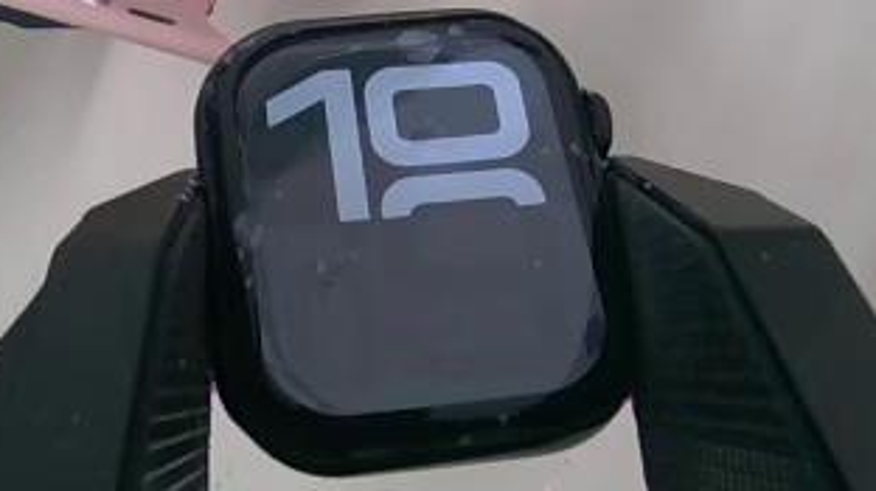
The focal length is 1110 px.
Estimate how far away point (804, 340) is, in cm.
6.6
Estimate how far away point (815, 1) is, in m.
0.15
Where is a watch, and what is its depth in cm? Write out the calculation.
Position in the image: (411, 239)
Edges: (391, 14), (433, 464)
Apparent span = sqrt((433 - 391)^2 + (464 - 14)^2) = 452 px
Physical span: about 4.0 cm
Depth = focal length * physical span / apparent span = 1110 * 4.0 / 452 = 9.8 cm
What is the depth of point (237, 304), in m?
0.09
